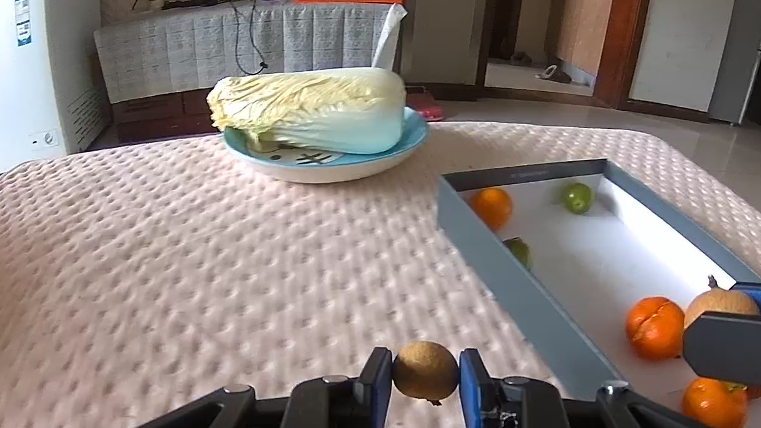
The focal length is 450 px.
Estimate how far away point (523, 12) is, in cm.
307.7
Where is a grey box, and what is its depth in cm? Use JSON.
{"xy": [518, 275], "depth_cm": 24.7}
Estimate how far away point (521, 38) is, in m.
3.196
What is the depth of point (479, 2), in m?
1.888
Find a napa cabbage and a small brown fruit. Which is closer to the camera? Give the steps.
Napa cabbage: pixel (314, 110), depth ≈ 38.0 cm
Small brown fruit: pixel (425, 378), depth ≈ 13.9 cm
Compare the depths: 13.9 < 38.0
Answer: small brown fruit
